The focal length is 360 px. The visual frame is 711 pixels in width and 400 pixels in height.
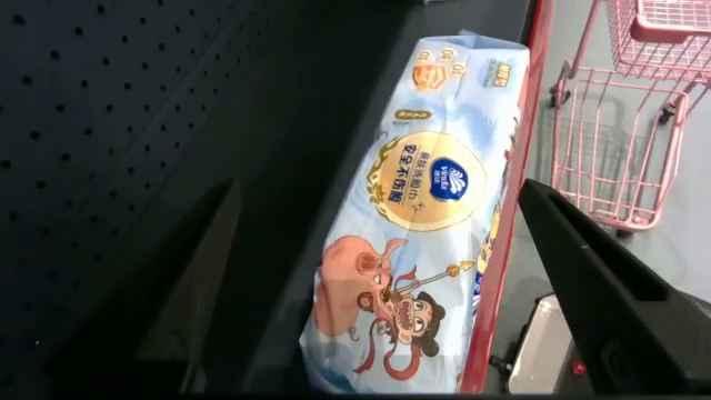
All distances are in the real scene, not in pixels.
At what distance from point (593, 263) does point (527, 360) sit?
0.912 meters

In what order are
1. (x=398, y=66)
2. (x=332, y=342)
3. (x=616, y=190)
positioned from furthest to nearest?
(x=616, y=190) → (x=398, y=66) → (x=332, y=342)

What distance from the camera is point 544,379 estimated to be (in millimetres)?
801

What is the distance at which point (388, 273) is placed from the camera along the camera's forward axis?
162 mm

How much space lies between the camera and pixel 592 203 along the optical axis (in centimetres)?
118.9

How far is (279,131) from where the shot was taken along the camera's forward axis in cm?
37.5

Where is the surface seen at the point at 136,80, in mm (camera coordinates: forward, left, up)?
(312, 185, 107)

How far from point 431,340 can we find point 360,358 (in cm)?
2.9

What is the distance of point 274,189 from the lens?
1.117ft

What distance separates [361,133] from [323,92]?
2.90 inches

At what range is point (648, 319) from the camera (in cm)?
7.2

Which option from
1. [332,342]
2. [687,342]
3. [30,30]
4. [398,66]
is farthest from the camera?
[398,66]

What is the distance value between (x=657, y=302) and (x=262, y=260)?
270mm

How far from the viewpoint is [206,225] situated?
10.1 centimetres

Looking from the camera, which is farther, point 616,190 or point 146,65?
point 616,190

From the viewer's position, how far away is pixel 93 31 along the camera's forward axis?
0.274 meters

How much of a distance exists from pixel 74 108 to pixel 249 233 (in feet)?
0.524

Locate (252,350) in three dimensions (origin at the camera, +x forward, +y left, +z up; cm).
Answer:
(27.1, 7.4, -10.7)

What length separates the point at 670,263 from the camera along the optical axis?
1069mm

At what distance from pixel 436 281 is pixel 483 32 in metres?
0.338

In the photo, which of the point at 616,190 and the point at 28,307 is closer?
the point at 28,307

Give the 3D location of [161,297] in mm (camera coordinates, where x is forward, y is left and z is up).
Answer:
(78, 41, -20)

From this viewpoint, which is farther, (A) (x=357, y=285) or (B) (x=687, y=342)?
(A) (x=357, y=285)
